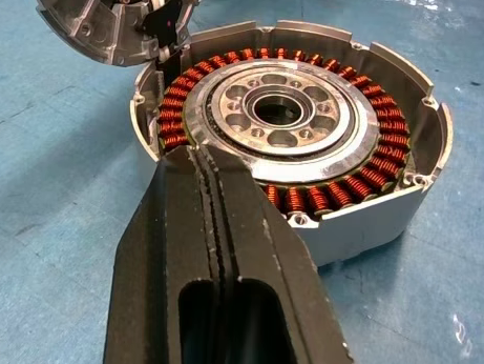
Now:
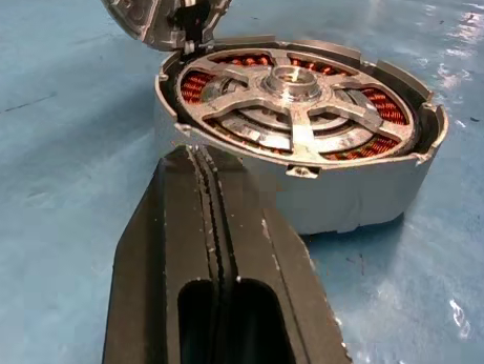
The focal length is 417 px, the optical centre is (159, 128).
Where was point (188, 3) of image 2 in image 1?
[156, 5]
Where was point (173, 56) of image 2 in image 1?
[148, 68]
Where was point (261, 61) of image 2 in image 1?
[245, 54]
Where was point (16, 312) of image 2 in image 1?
out of view
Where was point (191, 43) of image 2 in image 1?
[166, 49]
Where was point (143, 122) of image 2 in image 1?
[126, 129]
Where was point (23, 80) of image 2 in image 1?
out of view
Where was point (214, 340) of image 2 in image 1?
on the gripper
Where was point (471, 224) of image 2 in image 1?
[472, 217]
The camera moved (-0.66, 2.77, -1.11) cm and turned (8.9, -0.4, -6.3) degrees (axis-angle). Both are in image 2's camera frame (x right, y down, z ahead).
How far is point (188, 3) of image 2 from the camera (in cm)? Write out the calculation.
Same point in image 1: (156, 5)
Lens distortion: small
Without the rotation = (156, 5) rotated by (-8.9, 0.4, 6.3) degrees = (169, 73)
Parallax in y = 73 - 3 = 70 px
Pixels from centre = 73 - 128 = -55 px
Depth = (focal length * move down - pixels from centre * move ahead) / parallax = (417 * 2.77 - (-55) * (-1.11)) / 70 = (1155.09 - 61.05) / 70 = 1094.04 / 70 = 15.6 cm
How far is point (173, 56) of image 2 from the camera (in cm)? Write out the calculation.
Same point in image 1: (148, 68)
Lens distortion: small
Without the rotation = (148, 68) rotated by (-8.9, 0.4, 6.3) degrees = (154, 132)
Parallax in y = 132 - 56 = 76 px
Pixels from centre = 132 - 128 = 4 px
Depth = (focal length * move down - pixels from centre * move ahead) / parallax = (417 * 2.77 - 4 * (-1.11)) / 76 = (1155.09 - (-4.44)) / 76 = 1159.53 / 76 = 15.3 cm
